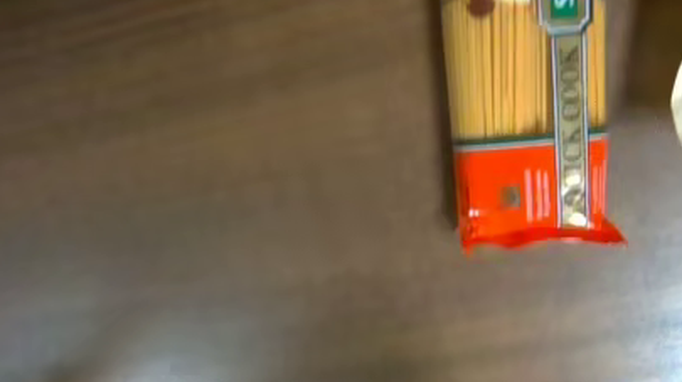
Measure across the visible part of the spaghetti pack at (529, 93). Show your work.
True span: about 7.9 cm
Opposite edges: (450, 100), (604, 87)
Span in the image = sqrt((604 - 450)^2 + (100 - 87)^2) = 155 px
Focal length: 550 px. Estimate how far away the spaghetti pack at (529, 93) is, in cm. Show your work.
Depth = focal length * true span / span in the image = 550 * 7.9 / 155 = 28.0 cm
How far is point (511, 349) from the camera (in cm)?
35.3
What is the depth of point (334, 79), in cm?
32.9
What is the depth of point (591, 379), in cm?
34.8
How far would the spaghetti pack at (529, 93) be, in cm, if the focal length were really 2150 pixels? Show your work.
Depth = focal length * true span / span in the image = 2150 * 7.9 / 155 = 109.6 cm
